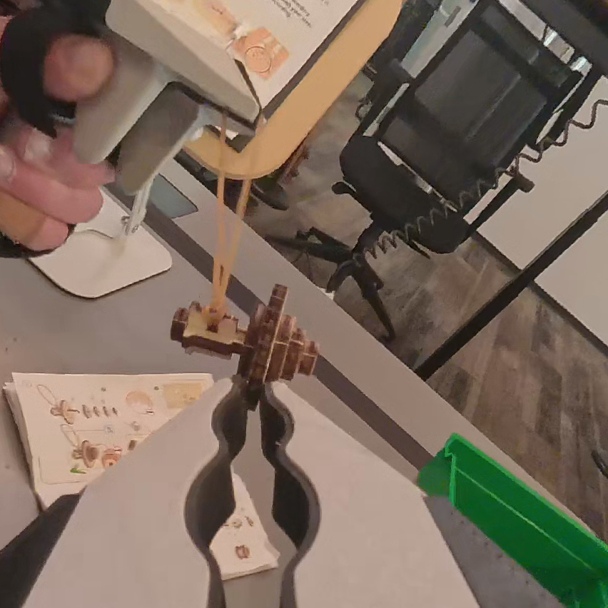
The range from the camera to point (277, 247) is 8 feet.
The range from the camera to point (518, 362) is 11 feet.
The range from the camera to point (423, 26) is 16 feet.
